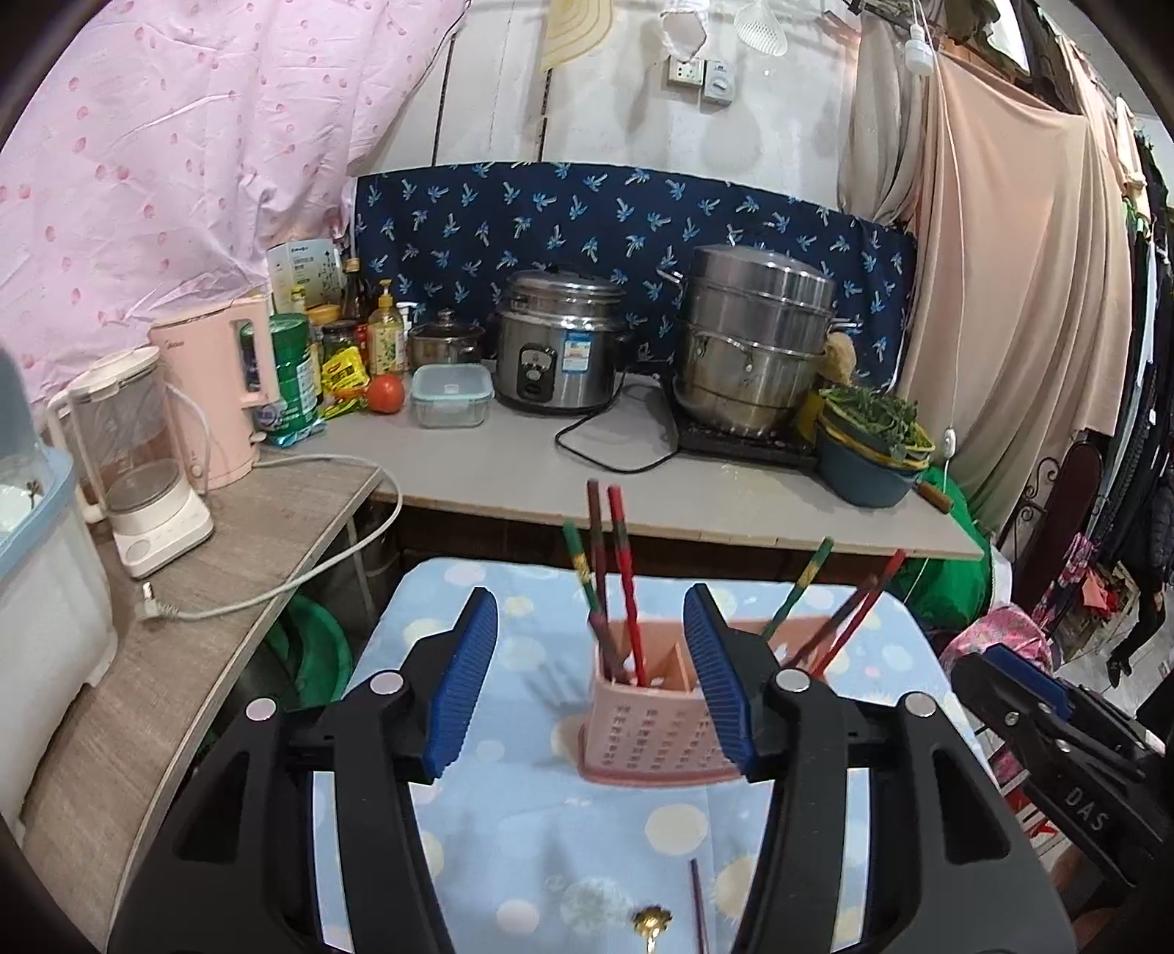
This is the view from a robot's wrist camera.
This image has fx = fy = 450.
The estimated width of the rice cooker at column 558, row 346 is 23.5 centimetres.
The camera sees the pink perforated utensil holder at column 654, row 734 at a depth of 27.0 centimetres.
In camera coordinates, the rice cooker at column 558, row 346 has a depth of 77.9 centimetres.
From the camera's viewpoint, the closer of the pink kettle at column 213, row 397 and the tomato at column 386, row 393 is the pink kettle.
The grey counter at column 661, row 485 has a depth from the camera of 68.3 centimetres.
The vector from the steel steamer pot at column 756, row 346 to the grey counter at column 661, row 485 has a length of 27.6 centimetres.
